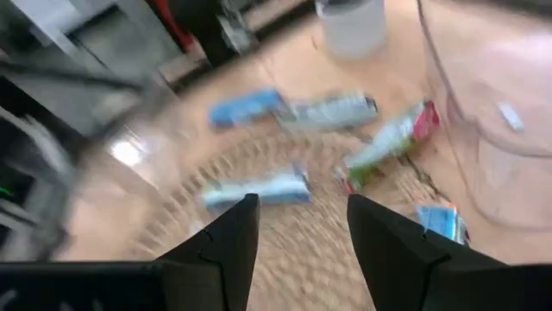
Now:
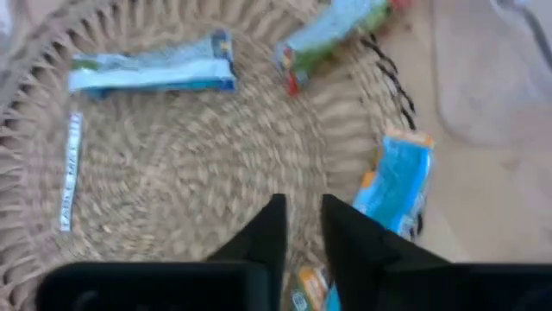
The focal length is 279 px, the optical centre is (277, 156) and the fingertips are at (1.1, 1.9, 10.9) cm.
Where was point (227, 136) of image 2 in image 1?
[304, 234]
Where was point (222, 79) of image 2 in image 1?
[301, 192]
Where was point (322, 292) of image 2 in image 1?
out of view
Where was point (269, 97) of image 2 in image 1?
[335, 205]
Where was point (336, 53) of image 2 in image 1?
[382, 170]
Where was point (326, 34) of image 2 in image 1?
[371, 156]
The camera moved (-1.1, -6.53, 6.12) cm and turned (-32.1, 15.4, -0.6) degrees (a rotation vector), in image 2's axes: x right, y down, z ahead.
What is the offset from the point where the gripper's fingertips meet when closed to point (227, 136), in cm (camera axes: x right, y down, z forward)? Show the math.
Match in image 1: (304, 234)
Lens distortion: small
Corrected for the turn = (304, 234) rotated by (32.1, -15.4, 0.6) degrees = (226, 72)
Parallax in y = 72 - 136 = -64 px
Pixels from centre = 72 - 156 = -84 px
Depth = (focal length * move down - pixels from centre * move ahead) / parallax = (279 * (-6.53) - (-84) * 6.12) / (-64) = (-1821.87 - (-514.08)) / (-64) = -1307.79 / (-64) = 20.4 cm
Right of the camera = (x - centre x) * depth / focal length = (227 - 277) * 20.4 / 279 = -3.7 cm
Down from the camera = (y - centre y) * depth / focal length = (136 - 156) * 20.4 / 279 = -1.5 cm
From the fingertips = (right, down, depth) - fingertips = (-3.7, -1.5, 20.4) - (1.1, 1.9, 10.9) = (-4.8, -3.4, 9.5) cm
Is that point where the fingertips would close? no
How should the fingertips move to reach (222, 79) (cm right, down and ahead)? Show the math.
Match in image 1: (301, 192)
Lens distortion: small
Corrected for the turn = (301, 192) rotated by (32.1, -15.4, 0.6) degrees = (222, 25)
Parallax in y = 25 - 79 = -54 px
Pixels from centre = 25 - 156 = -131 px
Depth = (focal length * move down - pixels from centre * move ahead) / parallax = (279 * (-6.53) - (-131) * 6.12) / (-54) = (-1821.87 - (-801.72)) / (-54) = -1020.15 / (-54) = 18.9 cm
Right of the camera = (x - centre x) * depth / focal length = (222 - 277) * 18.9 / 279 = -3.7 cm
Down from the camera = (y - centre y) * depth / focal length = (79 - 156) * 18.9 / 279 = -5.2 cm
From the fingertips = (right, down, depth) - fingertips = (-3.7, -5.2, 18.9) - (1.1, 1.9, 10.9) = (-4.8, -7.1, 8.0) cm
Is that point where the fingertips would close? no
